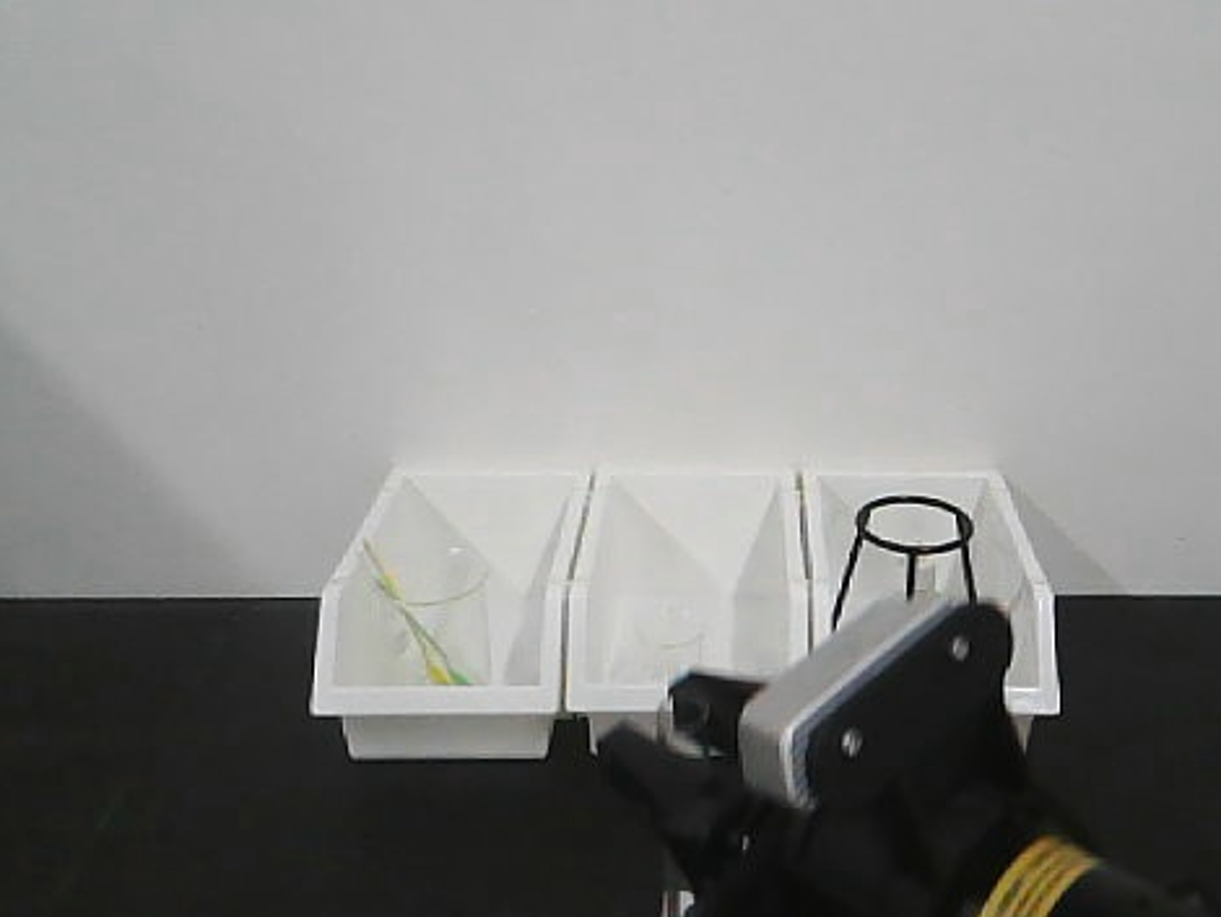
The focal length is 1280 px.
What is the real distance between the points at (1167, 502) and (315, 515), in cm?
67.2
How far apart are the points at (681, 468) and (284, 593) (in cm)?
34.2
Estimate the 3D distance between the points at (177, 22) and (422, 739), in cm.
50.7
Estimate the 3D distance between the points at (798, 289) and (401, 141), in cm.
29.9
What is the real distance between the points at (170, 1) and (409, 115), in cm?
16.9
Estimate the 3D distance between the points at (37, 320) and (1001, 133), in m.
0.71
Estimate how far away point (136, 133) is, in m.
0.89
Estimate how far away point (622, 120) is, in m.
0.89
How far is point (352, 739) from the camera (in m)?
0.84
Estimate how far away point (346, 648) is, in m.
0.82
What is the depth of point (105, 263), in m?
0.93
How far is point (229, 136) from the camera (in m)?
0.90
